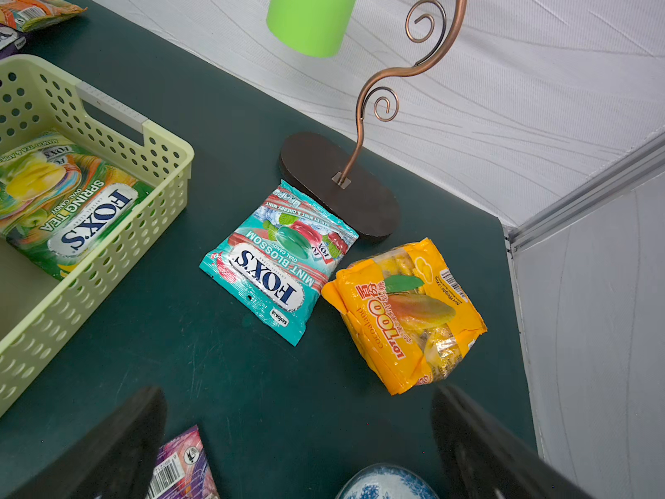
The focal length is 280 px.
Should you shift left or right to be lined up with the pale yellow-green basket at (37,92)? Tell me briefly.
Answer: That's left.
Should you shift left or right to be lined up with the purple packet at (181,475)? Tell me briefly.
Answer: That's left.
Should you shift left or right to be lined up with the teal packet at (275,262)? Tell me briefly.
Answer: That's left.
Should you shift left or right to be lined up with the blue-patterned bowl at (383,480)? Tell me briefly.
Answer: That's right.
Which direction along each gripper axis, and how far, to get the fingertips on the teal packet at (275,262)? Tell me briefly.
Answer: You'd move 2.6 cm left, 8.5 cm down and 23.4 cm forward.
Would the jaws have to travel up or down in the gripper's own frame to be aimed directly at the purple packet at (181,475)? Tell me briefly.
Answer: Move down.
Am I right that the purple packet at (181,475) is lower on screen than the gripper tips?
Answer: Yes.
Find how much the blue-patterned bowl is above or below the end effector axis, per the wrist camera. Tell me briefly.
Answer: About 19.5 cm down.
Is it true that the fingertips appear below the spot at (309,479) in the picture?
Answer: No.
